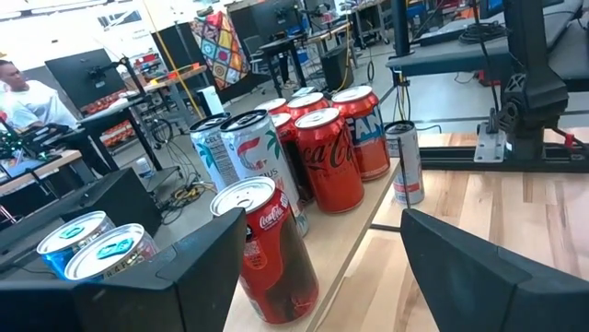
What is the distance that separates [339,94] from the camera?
41.5cm

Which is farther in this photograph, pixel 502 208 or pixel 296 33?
pixel 296 33

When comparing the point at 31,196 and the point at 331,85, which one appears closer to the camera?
the point at 31,196

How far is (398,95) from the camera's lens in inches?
45.75

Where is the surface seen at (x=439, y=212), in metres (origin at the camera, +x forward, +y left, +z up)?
(0.540, -0.259, -0.079)

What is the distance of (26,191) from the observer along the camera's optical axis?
225.9cm

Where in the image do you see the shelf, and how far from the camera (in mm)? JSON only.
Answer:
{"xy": [354, 249], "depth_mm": 330}

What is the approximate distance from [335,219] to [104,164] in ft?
10.83

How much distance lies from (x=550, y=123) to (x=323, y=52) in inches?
170.29

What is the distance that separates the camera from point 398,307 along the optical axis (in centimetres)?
40.6

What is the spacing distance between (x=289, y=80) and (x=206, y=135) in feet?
16.04

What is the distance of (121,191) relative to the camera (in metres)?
2.24

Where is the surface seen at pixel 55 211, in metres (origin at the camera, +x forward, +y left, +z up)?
(2.098, 1.719, -0.304)

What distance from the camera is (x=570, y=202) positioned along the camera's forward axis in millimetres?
471

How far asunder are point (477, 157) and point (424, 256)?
619 mm

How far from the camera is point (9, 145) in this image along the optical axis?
2289 mm

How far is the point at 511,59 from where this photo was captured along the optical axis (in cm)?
51.0

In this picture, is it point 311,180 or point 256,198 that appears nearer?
point 256,198
